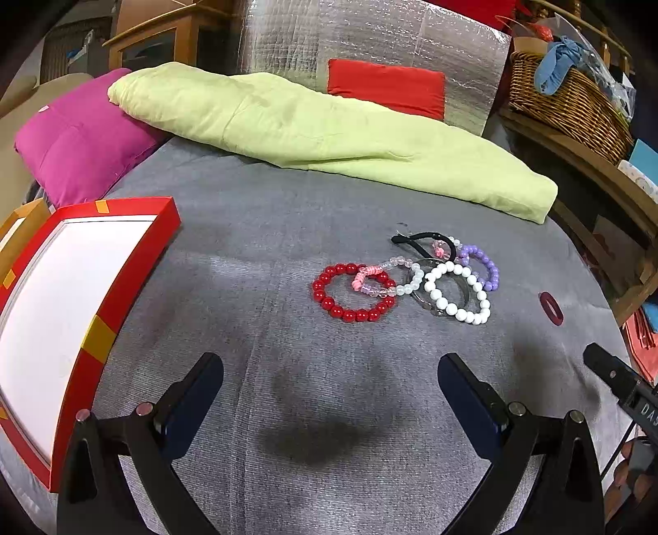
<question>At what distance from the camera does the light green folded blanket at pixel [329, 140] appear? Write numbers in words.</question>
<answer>thirteen inches</answer>
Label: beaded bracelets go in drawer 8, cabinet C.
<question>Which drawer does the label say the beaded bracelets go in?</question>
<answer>Drawer 8</answer>
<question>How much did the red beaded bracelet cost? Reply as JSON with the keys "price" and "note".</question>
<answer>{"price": null, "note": "The photo doesn't show what the bracelet cost, so I can't tell."}</answer>
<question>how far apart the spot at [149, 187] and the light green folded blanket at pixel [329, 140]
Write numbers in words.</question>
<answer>eleven inches</answer>
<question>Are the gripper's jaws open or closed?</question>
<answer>They are open.</answer>
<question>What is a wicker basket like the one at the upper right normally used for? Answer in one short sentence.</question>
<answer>It is normally used for holding or storing things.</answer>
